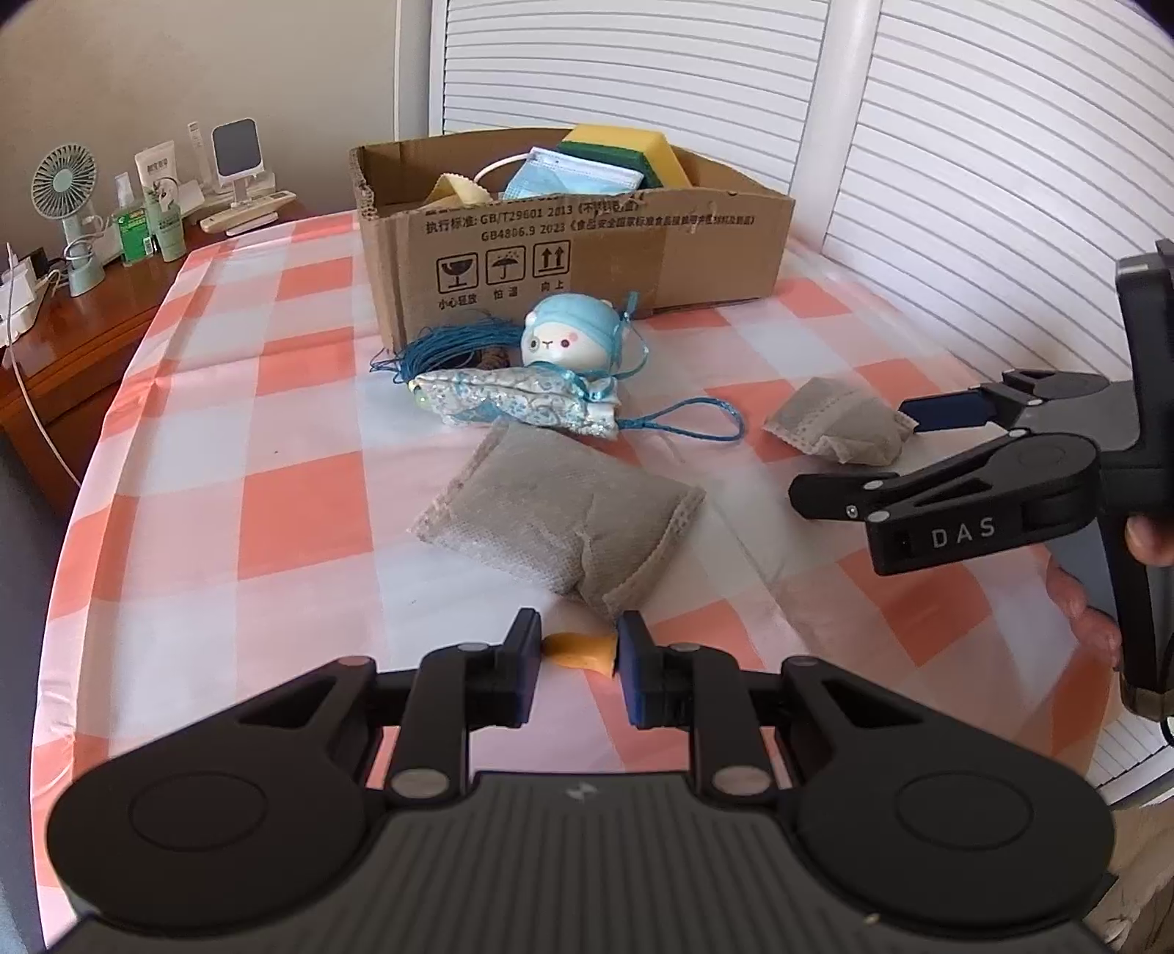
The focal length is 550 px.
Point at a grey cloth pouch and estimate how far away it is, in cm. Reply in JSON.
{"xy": [544, 508], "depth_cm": 18.9}
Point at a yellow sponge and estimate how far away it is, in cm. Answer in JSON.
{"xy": [646, 150], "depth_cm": 31.4}
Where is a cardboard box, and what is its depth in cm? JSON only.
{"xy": [706, 243], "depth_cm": 28.6}
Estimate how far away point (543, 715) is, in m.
0.149
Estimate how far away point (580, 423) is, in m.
0.210
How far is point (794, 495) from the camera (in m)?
0.208
